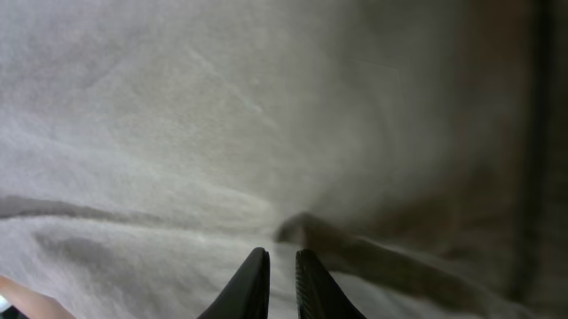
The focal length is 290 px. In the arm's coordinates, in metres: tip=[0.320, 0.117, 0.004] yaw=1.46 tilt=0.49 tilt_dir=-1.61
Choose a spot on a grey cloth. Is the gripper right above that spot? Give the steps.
Grey cloth: pixel (208, 116)
Spot straight below the gripper: (300, 235)
Offset right in the picture ~ -0.040 m
Offset up in the picture ~ 0.040 m
Picture right, in the arm's axes = (cos(yaw), sin(yaw)) = (cos(1.46), sin(1.46)) = (0.111, 0.994)
Picture up, in the arm's axes = (-sin(yaw), cos(yaw)) = (-0.994, 0.111)
Move = offset right * picture right + offset up * picture up = -0.040 * (0.111, 0.994) + 0.040 * (-0.994, 0.111) = (-0.044, -0.035) m
Target = tip + move = (0.320, 0.117) + (-0.044, -0.035) = (0.276, 0.082) m
Length of the move = sqrt((-0.044)**2 + (-0.035)**2) = 0.056 m
Lined up (within 0.02 m)? 0.056 >= 0.02, so no
